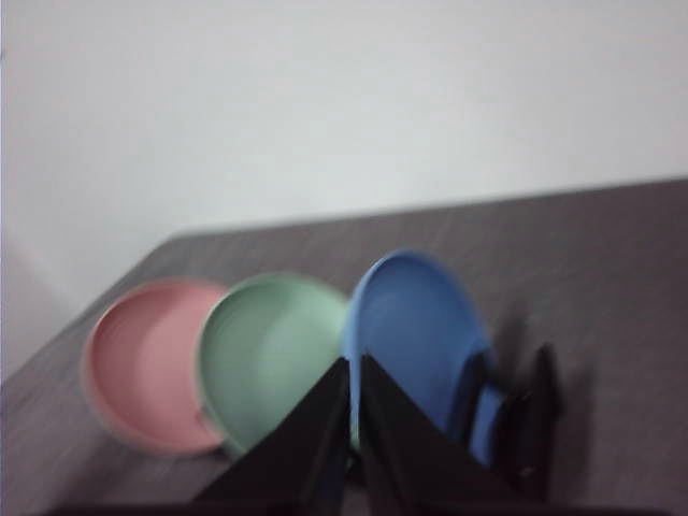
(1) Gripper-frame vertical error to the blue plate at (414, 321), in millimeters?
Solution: down: 122
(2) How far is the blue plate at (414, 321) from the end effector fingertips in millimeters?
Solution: 281
